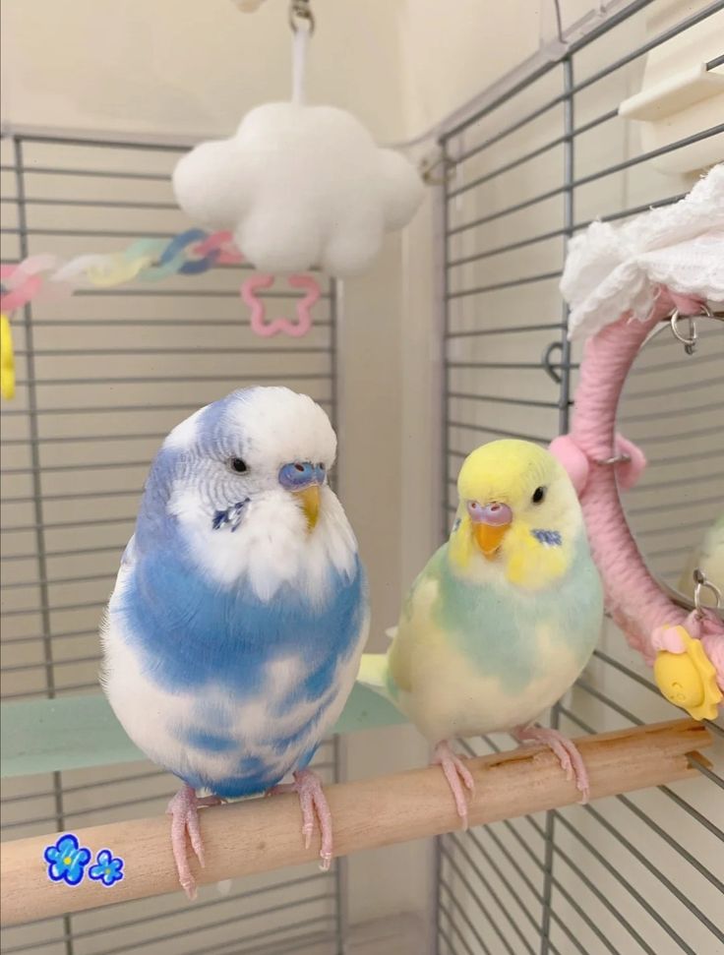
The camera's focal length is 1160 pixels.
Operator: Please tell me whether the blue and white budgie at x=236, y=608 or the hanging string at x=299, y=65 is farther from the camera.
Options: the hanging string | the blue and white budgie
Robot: the hanging string
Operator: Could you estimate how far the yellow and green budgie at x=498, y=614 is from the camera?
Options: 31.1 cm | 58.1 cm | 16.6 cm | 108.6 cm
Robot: 31.1 cm
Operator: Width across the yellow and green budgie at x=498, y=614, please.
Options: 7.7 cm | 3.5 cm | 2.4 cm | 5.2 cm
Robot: 5.2 cm
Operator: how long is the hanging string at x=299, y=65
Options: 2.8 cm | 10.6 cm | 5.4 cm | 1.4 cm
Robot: 2.8 cm
